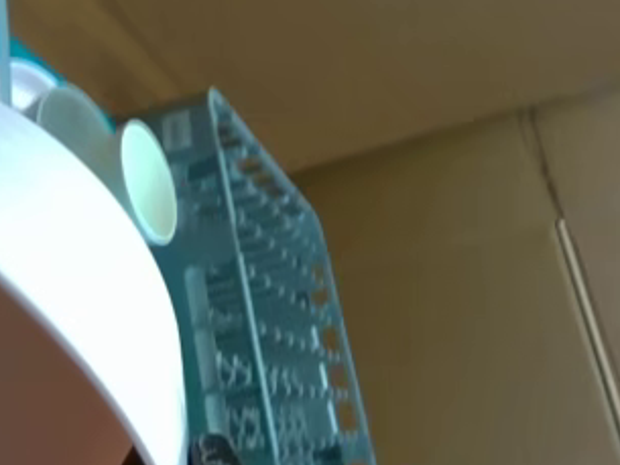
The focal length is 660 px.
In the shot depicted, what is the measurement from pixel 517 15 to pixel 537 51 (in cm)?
12.5

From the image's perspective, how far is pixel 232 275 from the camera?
545mm

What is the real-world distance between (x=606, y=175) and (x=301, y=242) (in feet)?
1.814

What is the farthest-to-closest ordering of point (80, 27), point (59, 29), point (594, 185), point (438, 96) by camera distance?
point (594, 185)
point (438, 96)
point (80, 27)
point (59, 29)

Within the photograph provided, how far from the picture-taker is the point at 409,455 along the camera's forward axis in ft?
3.702

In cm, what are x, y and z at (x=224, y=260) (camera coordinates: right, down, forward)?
(-7.3, 2.4, 54.9)

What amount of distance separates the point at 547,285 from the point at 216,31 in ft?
2.305

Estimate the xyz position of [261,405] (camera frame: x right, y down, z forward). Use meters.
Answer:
(-0.039, 0.134, 0.513)

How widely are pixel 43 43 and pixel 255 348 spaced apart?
30.0 centimetres

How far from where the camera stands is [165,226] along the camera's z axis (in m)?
0.412

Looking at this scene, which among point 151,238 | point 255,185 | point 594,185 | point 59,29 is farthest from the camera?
point 594,185

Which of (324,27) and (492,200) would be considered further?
(492,200)

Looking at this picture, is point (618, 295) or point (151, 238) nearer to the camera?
point (151, 238)

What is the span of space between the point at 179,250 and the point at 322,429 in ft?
1.389

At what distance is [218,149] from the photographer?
575 mm

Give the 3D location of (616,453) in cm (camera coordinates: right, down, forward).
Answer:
(44.5, 32.9, 107.8)

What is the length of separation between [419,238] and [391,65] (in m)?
0.366

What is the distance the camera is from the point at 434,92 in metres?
1.069

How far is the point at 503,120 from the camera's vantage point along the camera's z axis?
1.230 metres

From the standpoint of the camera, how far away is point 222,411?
516mm

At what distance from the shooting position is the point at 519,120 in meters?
1.225

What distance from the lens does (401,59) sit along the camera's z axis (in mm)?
944

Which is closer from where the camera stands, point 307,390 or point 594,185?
point 307,390
